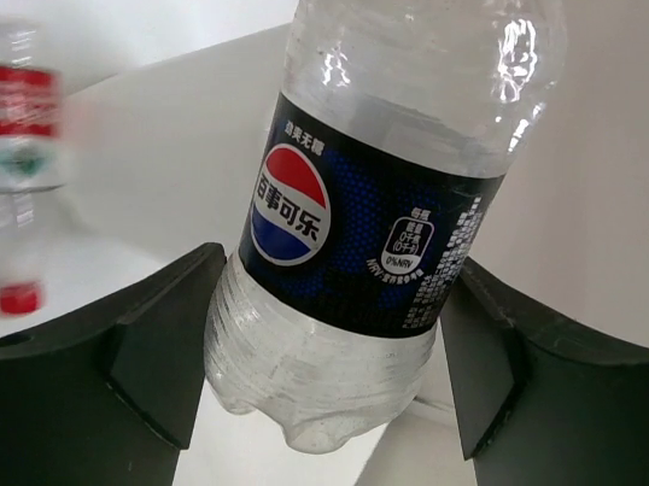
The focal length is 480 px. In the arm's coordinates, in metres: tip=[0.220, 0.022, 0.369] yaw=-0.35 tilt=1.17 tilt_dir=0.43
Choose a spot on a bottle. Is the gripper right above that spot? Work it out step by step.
Bottle: at (428, 45)
Where the gripper would land: left of the image
Gap right in the image ≈ -0.038 m (as if seen from straight overhead; perspective puts the point's pixel right of the landing spot)
Gap up in the image ≈ 0.055 m
Image right, in the arm's axes = (cos(yaw), sin(yaw)) = (cos(-0.35), sin(-0.35)) = (0.939, -0.343)
Image up, in the arm's axes = (-sin(yaw), cos(yaw)) = (0.343, 0.939)
Move = gap right * image right + gap up * image up = -0.038 * (0.939, -0.343) + 0.055 * (0.343, 0.939) = (-0.017, 0.065) m
Goal = tip + move = (0.220, 0.022) + (-0.017, 0.065) = (0.203, 0.087) m
Distance to move = sqrt((-0.017)^2 + 0.065^2) = 0.067 m
Lined up (within 0.02 m)? 0.067 >= 0.02, so no
